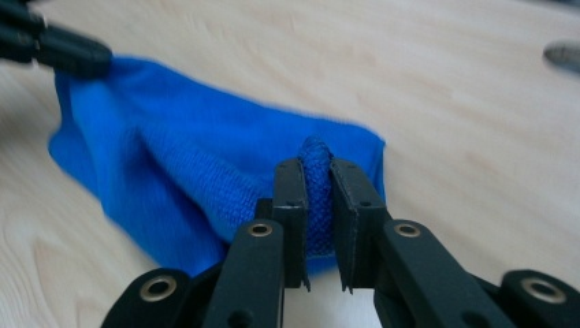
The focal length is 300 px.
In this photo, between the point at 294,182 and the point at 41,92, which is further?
the point at 41,92

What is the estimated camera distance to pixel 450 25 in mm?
296

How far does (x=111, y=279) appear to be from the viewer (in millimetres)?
169

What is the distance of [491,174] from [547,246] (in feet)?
0.164

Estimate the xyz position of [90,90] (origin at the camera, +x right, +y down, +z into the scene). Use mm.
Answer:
(-135, -49, 200)

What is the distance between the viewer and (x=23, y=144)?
0.238 metres

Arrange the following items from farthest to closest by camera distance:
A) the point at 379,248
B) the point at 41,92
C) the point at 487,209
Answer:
the point at 41,92 → the point at 487,209 → the point at 379,248

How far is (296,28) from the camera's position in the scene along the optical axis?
1.018ft

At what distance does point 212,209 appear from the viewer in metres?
0.133

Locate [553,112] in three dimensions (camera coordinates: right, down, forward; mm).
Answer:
(197, -38, 220)

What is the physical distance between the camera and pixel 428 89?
24.3 centimetres

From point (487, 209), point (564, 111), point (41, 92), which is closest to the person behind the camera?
point (487, 209)

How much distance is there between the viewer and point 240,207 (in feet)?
0.408

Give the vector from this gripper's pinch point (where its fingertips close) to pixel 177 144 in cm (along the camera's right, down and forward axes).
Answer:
(-7.0, -1.7, 5.1)

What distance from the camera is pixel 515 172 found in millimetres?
192

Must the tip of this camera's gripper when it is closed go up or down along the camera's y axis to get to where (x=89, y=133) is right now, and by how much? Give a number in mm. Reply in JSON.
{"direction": "up", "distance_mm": 25}

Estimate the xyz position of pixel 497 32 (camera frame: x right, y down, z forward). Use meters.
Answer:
(0.200, -0.127, 0.284)

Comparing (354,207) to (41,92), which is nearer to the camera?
(354,207)

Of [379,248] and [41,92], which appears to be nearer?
[379,248]

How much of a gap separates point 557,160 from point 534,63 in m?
0.108

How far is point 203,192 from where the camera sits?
0.456ft

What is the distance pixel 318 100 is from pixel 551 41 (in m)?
0.225

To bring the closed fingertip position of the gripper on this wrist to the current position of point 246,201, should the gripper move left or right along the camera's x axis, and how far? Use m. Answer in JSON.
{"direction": "left", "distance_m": 0.027}

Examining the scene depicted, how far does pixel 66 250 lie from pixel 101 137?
75 mm

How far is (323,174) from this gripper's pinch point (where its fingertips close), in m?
0.005

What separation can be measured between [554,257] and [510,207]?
0.106ft

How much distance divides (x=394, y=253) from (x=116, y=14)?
0.422 metres
